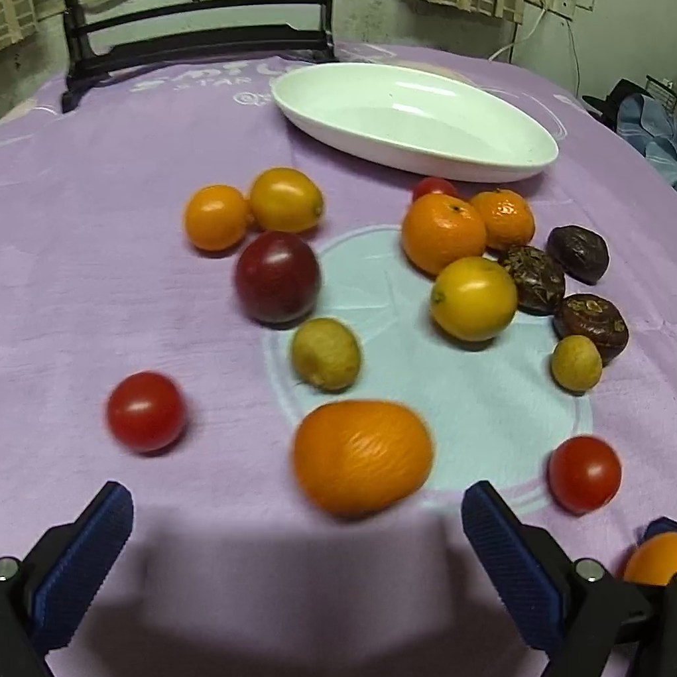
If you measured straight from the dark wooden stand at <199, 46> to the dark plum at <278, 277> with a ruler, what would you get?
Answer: Approx. 47.5 cm
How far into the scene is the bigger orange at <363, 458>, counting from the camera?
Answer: Approx. 10.8 cm
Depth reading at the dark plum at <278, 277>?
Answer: Approx. 16.0 cm
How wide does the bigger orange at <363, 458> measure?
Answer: Approx. 4.2 cm
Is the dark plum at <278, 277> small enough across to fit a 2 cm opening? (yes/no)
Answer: No
